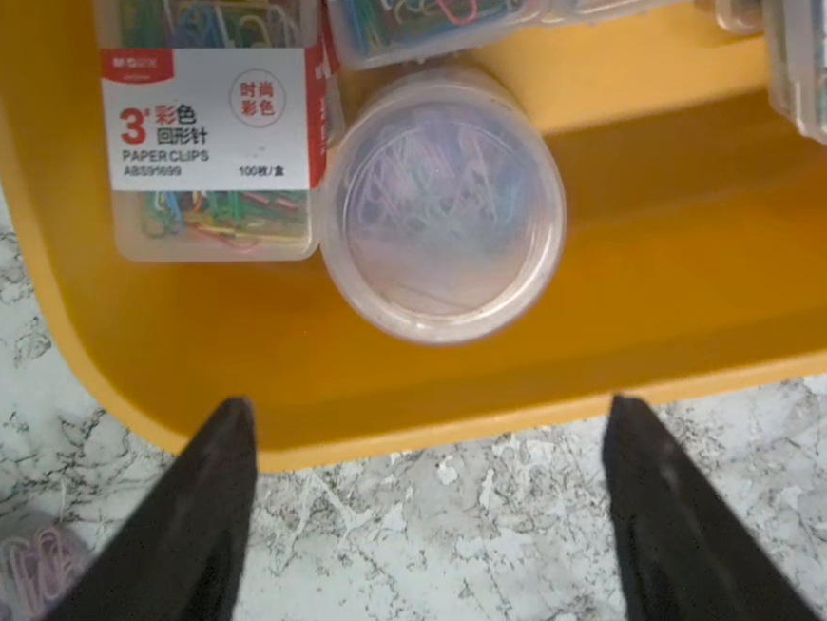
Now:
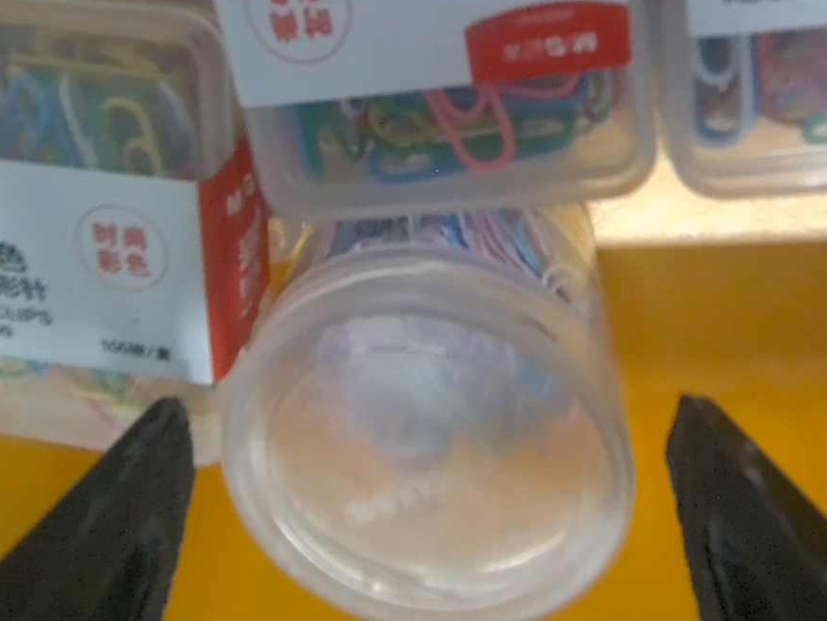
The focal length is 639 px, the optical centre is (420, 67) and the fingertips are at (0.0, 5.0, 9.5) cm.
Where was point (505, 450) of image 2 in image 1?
[489, 199]
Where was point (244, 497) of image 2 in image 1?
[336, 266]
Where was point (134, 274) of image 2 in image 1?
[264, 115]
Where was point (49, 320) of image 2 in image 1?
[207, 157]
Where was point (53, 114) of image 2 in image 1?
[212, 26]
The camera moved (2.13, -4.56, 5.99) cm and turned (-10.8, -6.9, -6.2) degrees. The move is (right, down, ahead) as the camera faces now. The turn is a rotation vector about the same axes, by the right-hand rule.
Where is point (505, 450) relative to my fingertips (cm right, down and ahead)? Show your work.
Match in image 1: (489, 199)
Lens distortion: small
Without the rotation = (489, 199) rotated by (10.8, 6.9, 6.2) degrees = (558, 89)
Disparity in y = 89 - 450 = -361 px
Pixels from centre = 89 - 67 = 22 px
Depth = (focal length · move down - pixels from centre · move ahead) / disparity = (639 · (-4.56) - 22 · 5.99) / (-361) = (-2913.84 - 131.78) / (-361) = -3045.62 / (-361) = 8.4 cm
Right of the camera ≈ 1.1 cm
Down from the camera ≈ 4.7 cm
Offset = (right, down, depth) - fingertips = (1.1, 4.7, 8.4) - (0.0, 5.0, 9.5) = (1.1, -0.3, -1.1) cm
If I closed now, would that point be between the fingertips? yes
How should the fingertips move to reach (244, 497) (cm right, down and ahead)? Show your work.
Match in image 1: (336, 266)
Lens distortion: small
Without the rotation = (336, 266) rotated by (10.8, 6.9, 6.2) degrees = (402, 133)
Disparity in y = 133 - 497 = -364 px
Pixels from centre = 133 - 67 = 66 px
Depth = (focal length · move down - pixels from centre · move ahead) / disparity = (639 · (-4.56) - 66 · 5.99) / (-364) = (-2913.84 - 395.34) / (-364) = -3309.18 / (-364) = 9.1 cm
Right of the camera ≈ -2.5 cm
Down from the camera ≈ 5.7 cm
Offset = (right, down, depth) - fingertips = (-2.5, 5.7, 9.1) - (0.0, 5.0, 9.5) = (-2.5, 0.7, -0.4) cm
If I closed now, would that point be between the fingertips? maybe
